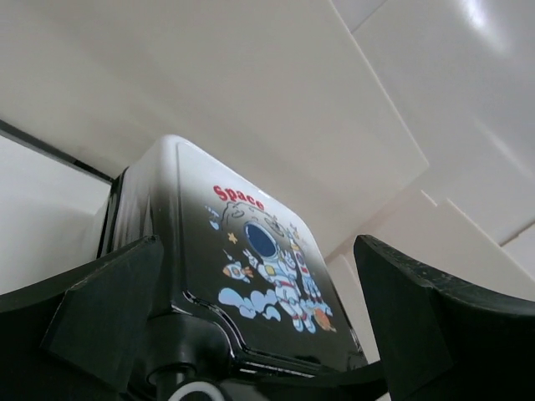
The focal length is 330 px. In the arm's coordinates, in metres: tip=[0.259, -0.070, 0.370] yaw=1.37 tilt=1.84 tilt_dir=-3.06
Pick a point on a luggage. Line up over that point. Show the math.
Luggage: at (201, 209)
Spot straight below the gripper: (95, 379)
Offset right in the picture ≈ 0.026 m
Offset up in the picture ≈ 0.250 m
Picture right, in the arm's axes = (cos(yaw), sin(yaw)) = (cos(1.37), sin(1.37)) = (0.199, 0.980)
Picture up, in the arm's axes = (-sin(yaw), cos(yaw)) = (-0.980, 0.199)
Move = offset right · picture right + offset up · picture up = 0.026 · (0.199, 0.980) + 0.250 · (-0.980, 0.199) = (-0.240, 0.075) m
Target = tip + move = (0.259, -0.070) + (-0.240, 0.075) = (0.019, 0.005) m
Length of the move = √((-0.240)² + 0.075²) = 0.251 m
Lined up already (within 0.02 m)? 0.251 ≥ 0.02, so no
